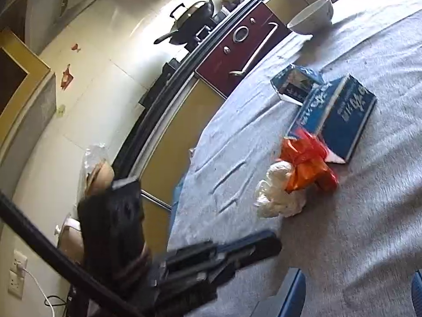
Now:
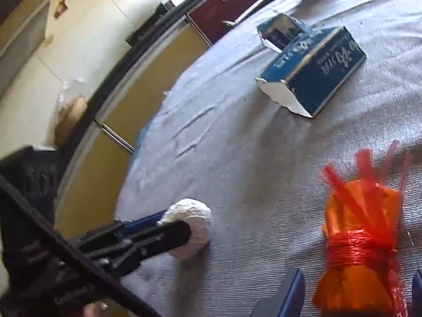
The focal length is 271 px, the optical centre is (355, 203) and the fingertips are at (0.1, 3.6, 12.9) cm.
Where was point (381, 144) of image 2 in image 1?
[406, 181]
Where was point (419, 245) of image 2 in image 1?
out of view
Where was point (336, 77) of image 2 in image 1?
[356, 122]
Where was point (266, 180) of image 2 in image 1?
[313, 225]
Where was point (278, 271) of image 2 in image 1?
[337, 301]
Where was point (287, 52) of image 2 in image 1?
[307, 107]
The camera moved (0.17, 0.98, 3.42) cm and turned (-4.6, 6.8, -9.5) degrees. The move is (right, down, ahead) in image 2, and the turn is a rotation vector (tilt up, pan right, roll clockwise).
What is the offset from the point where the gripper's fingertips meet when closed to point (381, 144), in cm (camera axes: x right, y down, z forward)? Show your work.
Match in image 1: (406, 181)
Lens distortion: small
Corrected for the turn = (406, 181) rotated by (4.6, -6.8, 9.5) degrees = (378, 166)
Disparity in y = 166 - 144 = 22 px
Pixels from centre = 166 - 203 = -37 px
Depth = (focal length × move down - pixels from centre × move ahead) / disparity = (271 × 0.98 - (-37) × 3.42) / 22 = (265.58 - (-126.54)) / 22 = 392.12 / 22 = 17.8 cm
Right of the camera = (x - centre x) × depth / focal length = (381 - 355) × 17.8 / 271 = 1.7 cm
Down from the camera = (y - centre y) × depth / focal length = (144 - 203) × 17.8 / 271 = -3.9 cm
From the fingertips = (right, down, depth) - fingertips = (1.7, -3.9, 17.8) - (0.1, 3.6, 12.9) = (1.6, -7.5, 4.9) cm
Would the fingertips close on that exact spot? no
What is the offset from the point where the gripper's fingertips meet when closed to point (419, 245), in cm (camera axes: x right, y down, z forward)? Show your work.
Match in image 1: out of view, so can't triangulate
Estimated depth ≈ 13.7 cm
Right of the camera = (x - centre x) × depth / focal length = (419 - 355) × 13.7 / 271 = 3.2 cm
Down from the camera = (y - centre y) × depth / focal length = (245 - 203) × 13.7 / 271 = 2.1 cm
From the fingertips = (right, down, depth) - fingertips = (3.2, 2.1, 13.7) - (0.1, 3.6, 12.9) = (3.1, -1.5, 0.8) cm
Would the fingertips close on that exact spot? maybe
